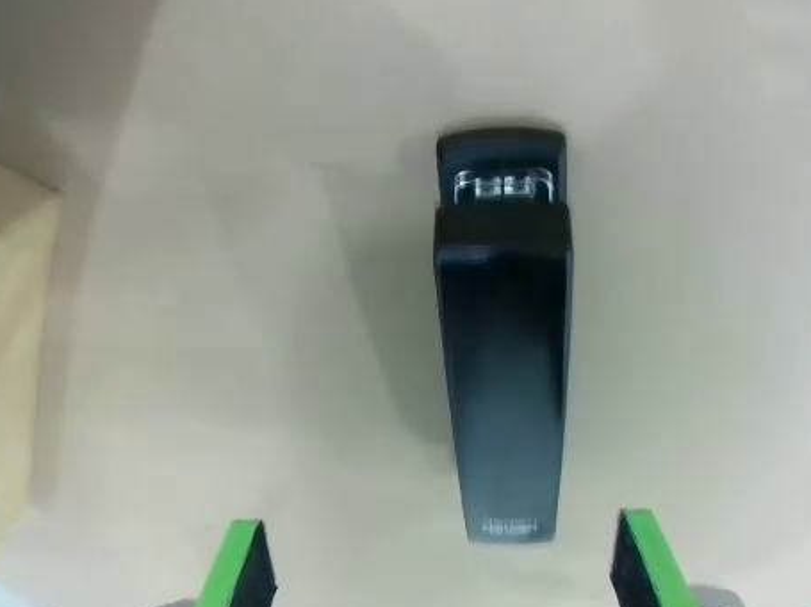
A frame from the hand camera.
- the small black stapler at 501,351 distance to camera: 0.135m
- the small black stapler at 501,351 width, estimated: 0.027m
